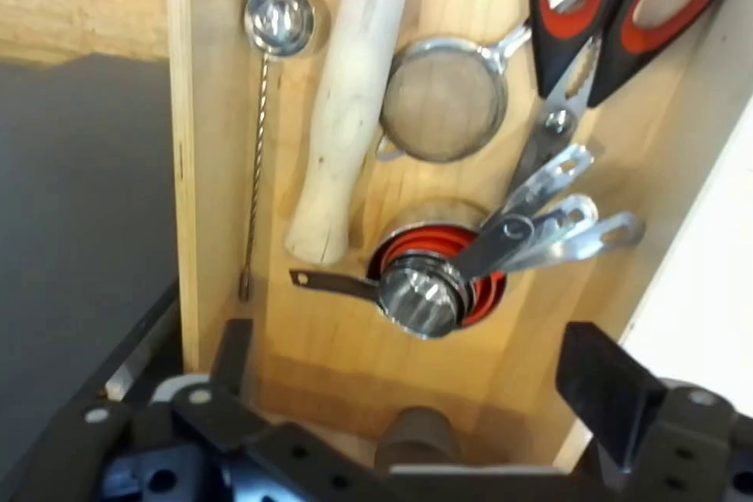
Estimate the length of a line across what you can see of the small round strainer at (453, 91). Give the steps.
Actual size ~ 7.2 cm
Opposite edges: (451, 161), (456, 38)
Apparent size = sqrt((456 - 451)**2 + (161 - 38)**2) = 123 px
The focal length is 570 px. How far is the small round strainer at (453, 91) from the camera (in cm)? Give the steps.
Distance from the camera = focal length * actual size / apparent size = 570 * 7.2 / 123 = 33.4 cm
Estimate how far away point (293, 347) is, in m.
0.49
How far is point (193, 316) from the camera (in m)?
0.40
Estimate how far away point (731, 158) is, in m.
0.25
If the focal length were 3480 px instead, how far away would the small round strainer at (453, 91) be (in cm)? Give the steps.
Distance from the camera = focal length * actual size / apparent size = 3480 * 7.2 / 123 = 203.7 cm
